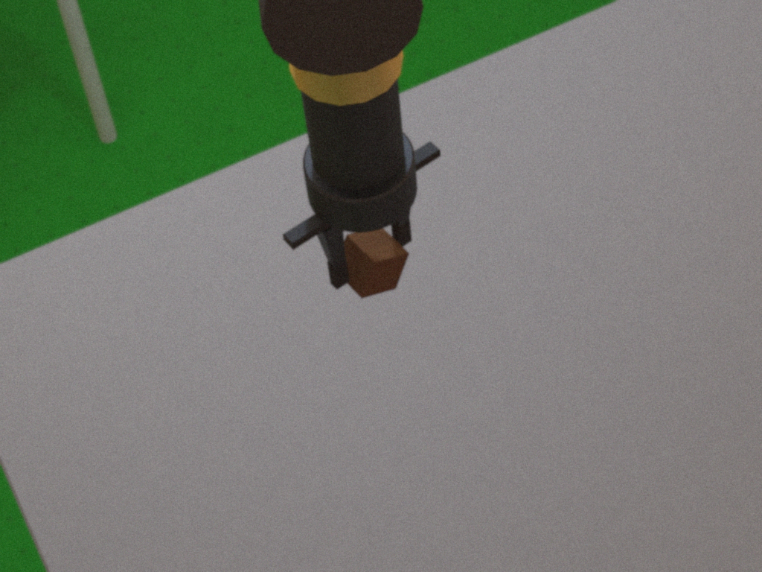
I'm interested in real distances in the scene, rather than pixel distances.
The distance of the spot at (701, 469) from the spot at (408, 232) is about 0.325 metres.
The depth at the spot at (346, 227) is 0.883 metres.
From the lens, the cube at (373, 262) is about 0.933 metres away.
Seen from the camera, the spot at (598, 310) lies further off than the spot at (370, 32) by about 0.479 metres.
The distance from the camera to the spot at (408, 232) is 0.955 metres.
